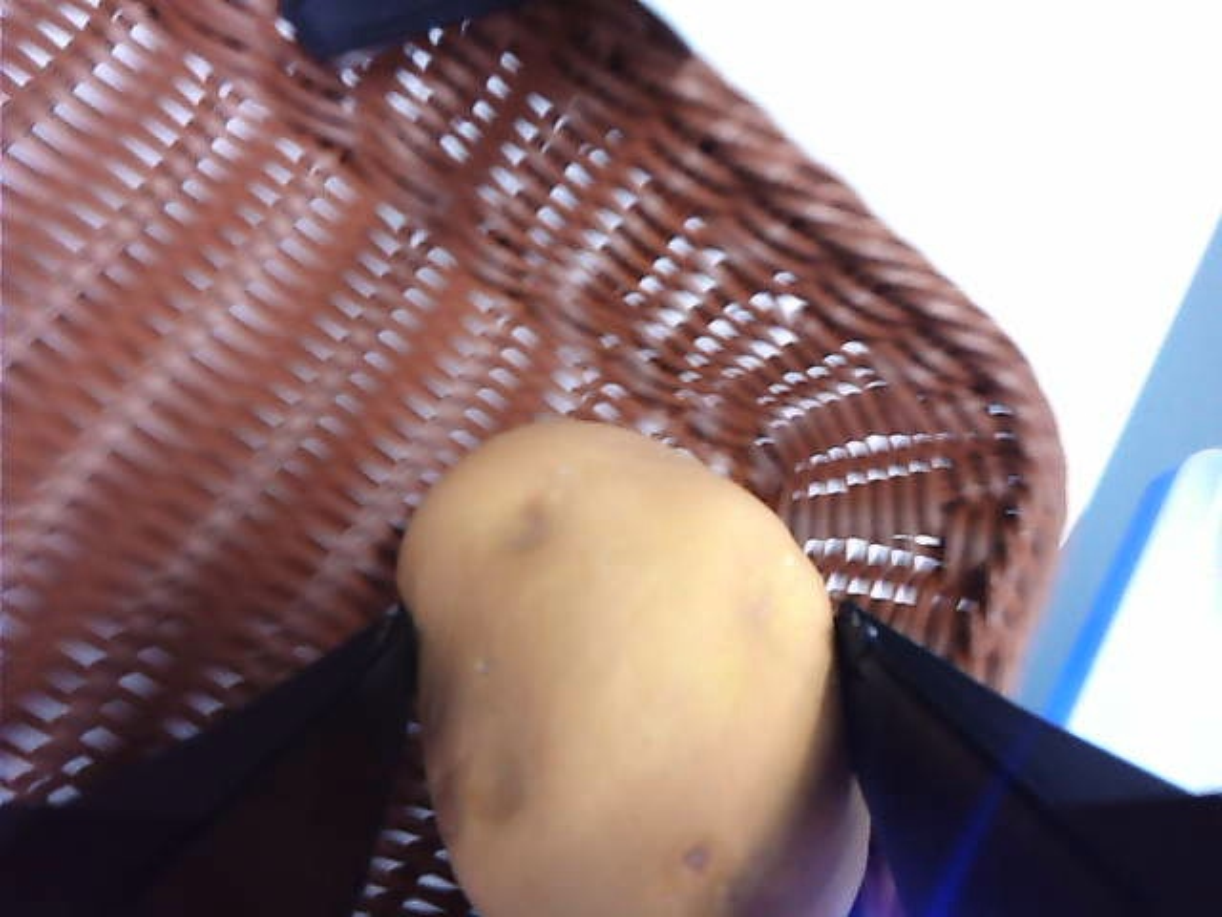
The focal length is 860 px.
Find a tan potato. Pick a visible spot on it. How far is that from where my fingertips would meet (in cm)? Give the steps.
Where the fingertips would meet: pixel (624, 635), depth ≈ 13.3 cm
Tan potato: pixel (621, 669), depth ≈ 10.9 cm
Ahead = object depth - fingertip depth = 10.9 - 13.3 = -2.4 cm
Right of the fingertips ≈ 0.0 cm
Down from the fingertips ≈ 0.0 cm
Straight-line distance = √(ahead² + right² + down²) = √((-2.4)² + 0.0² + 0.0²) = 2.4 cm
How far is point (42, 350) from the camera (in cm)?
17.9
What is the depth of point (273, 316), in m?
0.195
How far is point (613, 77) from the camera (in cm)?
16.4
